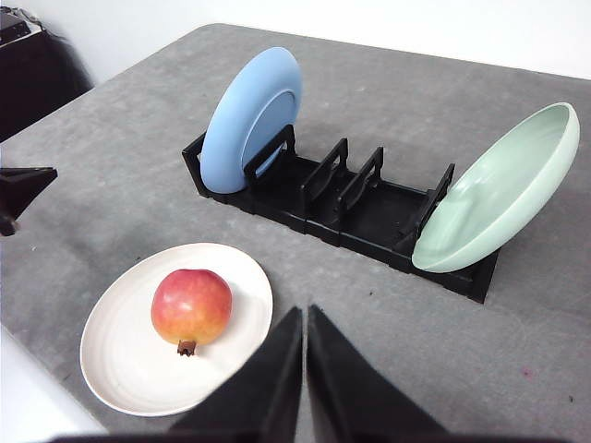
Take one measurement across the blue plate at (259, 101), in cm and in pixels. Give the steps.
Physical size ≈ 18.5 cm
Opposite edges: (203, 181), (295, 59)
Apparent size = sqrt((295 - 203)^2 + (181 - 59)^2) = 153 px
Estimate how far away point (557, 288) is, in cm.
43.1
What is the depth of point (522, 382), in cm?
37.2
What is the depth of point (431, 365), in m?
0.393
